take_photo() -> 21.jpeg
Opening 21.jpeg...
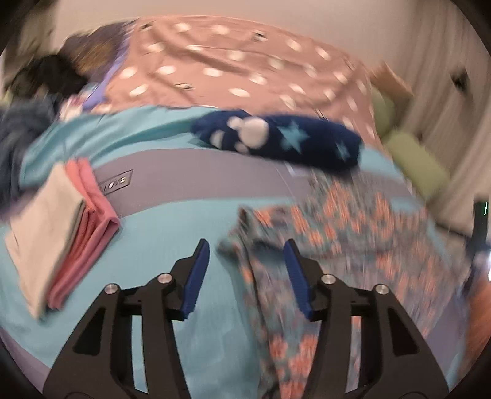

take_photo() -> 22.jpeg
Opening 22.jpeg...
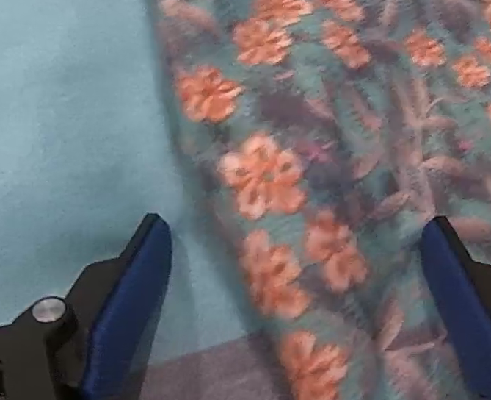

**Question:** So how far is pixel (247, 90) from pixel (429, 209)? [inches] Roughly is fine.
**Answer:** Straight line: 2 inches.

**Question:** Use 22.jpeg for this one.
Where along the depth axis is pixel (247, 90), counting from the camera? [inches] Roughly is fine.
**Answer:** Looks like 5 inches.

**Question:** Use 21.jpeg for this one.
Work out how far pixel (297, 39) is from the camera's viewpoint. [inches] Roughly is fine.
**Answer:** I'd say 30 inches.

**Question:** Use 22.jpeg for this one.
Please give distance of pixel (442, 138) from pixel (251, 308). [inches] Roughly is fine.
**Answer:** 3 inches or so.

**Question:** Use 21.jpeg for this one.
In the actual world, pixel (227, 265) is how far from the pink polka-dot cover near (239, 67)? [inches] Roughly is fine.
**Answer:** I get 33 inches.

